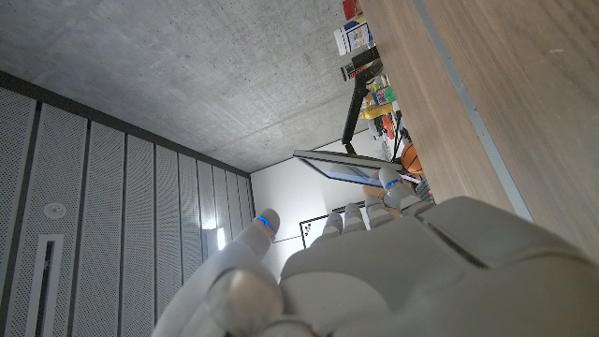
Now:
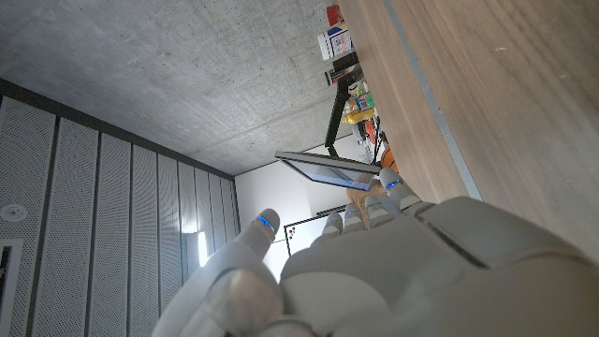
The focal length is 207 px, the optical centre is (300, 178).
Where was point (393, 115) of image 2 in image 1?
[419, 113]
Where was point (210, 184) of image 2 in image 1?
[227, 182]
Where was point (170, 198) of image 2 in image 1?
[191, 196]
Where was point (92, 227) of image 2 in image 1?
[121, 223]
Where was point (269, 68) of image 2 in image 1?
[284, 66]
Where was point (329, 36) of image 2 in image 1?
[346, 31]
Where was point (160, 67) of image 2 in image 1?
[180, 70]
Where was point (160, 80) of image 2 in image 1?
[180, 82]
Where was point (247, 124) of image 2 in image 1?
[262, 121]
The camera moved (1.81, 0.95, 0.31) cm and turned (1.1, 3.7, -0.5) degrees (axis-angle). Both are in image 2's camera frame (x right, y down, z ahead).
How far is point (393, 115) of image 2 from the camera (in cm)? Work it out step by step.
Same point in image 1: (419, 113)
Lens distortion: small
Without the rotation = (419, 113) rotated by (-1.1, -3.7, 0.5) degrees = (402, 120)
Shift in x = 402 − 393 = 9 px, too small to triangulate
Depth ≈ 39.6 cm
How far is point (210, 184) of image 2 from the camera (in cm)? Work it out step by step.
Same point in image 1: (227, 182)
Lens distortion: small
Without the rotation = (227, 182) rotated by (-1.1, -3.7, 0.5) degrees = (212, 185)
Shift in x = 212 − 210 = 2 px, too small to triangulate
Depth ≈ 223.2 cm
